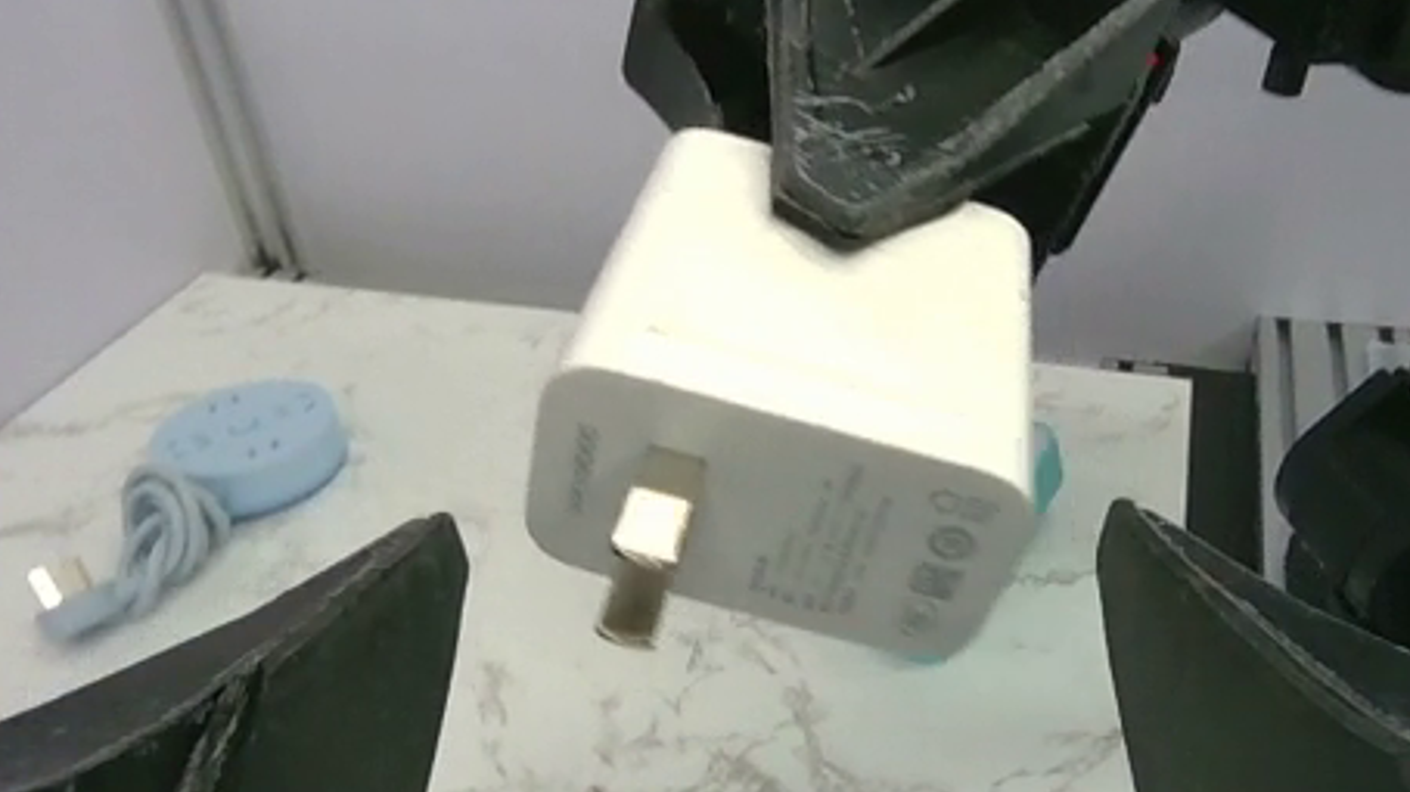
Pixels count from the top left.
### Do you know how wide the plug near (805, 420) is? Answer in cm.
I'd say 5.2 cm.

